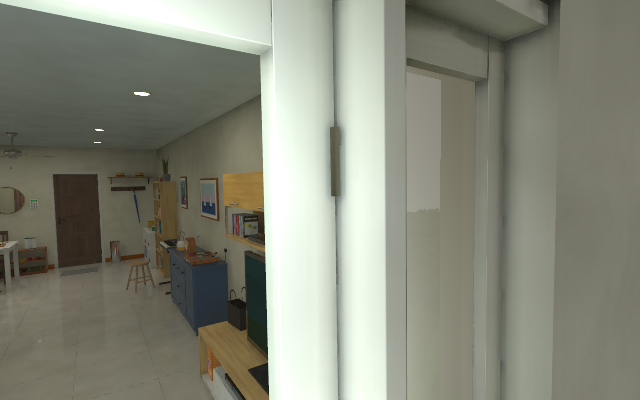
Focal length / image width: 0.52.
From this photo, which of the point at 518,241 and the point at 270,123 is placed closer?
the point at 270,123

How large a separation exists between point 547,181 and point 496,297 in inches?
10.28

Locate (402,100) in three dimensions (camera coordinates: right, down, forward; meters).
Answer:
(0.106, -0.127, 0.439)

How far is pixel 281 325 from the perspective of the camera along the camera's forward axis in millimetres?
466

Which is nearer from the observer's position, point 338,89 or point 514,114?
point 338,89

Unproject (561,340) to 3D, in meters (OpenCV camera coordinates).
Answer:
(0.482, 0.281, 0.685)

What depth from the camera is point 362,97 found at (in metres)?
0.46

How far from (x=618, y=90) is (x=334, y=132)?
767mm

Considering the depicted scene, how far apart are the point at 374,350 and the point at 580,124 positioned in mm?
624

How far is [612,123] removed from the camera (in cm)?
79.3

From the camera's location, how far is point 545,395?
0.68m

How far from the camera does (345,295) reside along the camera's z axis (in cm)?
50.6

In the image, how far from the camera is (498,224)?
2.377 ft

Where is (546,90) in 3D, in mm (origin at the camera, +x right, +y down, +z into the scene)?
(431, -208, 652)

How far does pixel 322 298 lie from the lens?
0.50 m

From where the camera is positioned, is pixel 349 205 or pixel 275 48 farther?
pixel 349 205

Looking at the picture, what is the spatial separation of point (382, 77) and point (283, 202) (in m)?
0.20

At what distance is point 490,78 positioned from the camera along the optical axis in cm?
68.7

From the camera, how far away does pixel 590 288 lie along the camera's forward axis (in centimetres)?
75.8

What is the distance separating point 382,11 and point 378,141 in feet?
0.51

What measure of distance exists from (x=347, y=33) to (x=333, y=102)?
0.307 ft

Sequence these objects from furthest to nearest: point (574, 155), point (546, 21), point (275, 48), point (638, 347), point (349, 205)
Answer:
point (638, 347)
point (574, 155)
point (546, 21)
point (349, 205)
point (275, 48)

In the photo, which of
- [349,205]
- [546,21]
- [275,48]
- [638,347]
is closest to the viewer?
[275,48]
